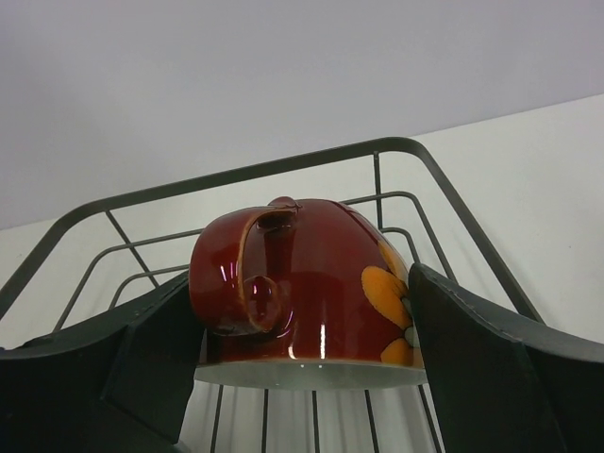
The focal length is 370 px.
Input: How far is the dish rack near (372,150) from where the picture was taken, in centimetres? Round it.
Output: The dish rack sits about 23 cm away.
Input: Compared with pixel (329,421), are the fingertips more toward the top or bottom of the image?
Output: The fingertips are nearer the top of the image than pixel (329,421).
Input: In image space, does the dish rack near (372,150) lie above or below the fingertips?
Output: In the shot, the dish rack near (372,150) is above the fingertips.
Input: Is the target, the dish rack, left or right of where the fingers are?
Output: right
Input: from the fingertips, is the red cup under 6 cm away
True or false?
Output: true
